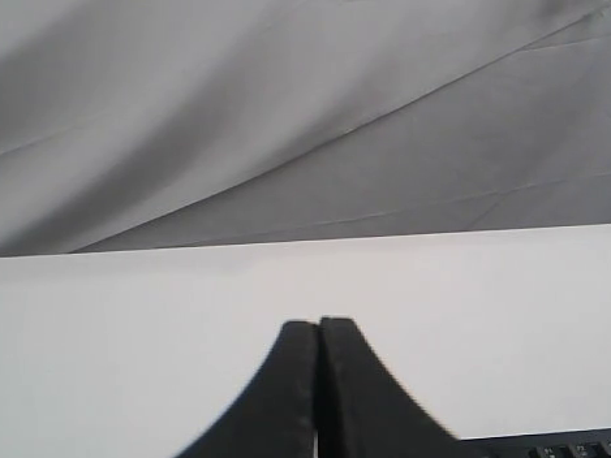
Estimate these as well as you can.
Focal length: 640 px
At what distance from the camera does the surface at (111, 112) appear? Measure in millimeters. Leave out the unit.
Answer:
714
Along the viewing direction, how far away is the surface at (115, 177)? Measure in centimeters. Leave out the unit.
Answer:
74.8
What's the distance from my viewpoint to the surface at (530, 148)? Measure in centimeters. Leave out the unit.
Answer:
72.5
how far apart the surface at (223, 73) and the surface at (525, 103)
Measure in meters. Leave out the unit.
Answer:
0.330
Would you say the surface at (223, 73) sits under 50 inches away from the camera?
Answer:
yes
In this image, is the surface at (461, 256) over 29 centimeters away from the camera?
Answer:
yes
